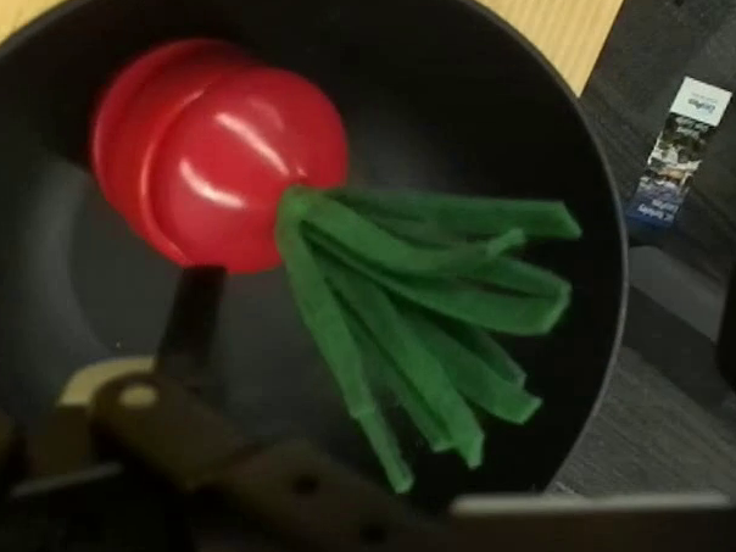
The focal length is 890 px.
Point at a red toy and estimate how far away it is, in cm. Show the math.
Position in the image: (250, 160)
Edge pixels: (143, 238), (277, 68)
Span in pixels = √((277 - 143)² + (238 - 68)²) = 216 px
Actual span ≈ 4.7 cm
Depth = focal length · actual span / span in pixels = 890 · 4.7 / 216 = 19.4 cm
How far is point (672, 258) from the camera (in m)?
1.295
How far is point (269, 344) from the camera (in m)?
0.267
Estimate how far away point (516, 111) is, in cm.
21.5
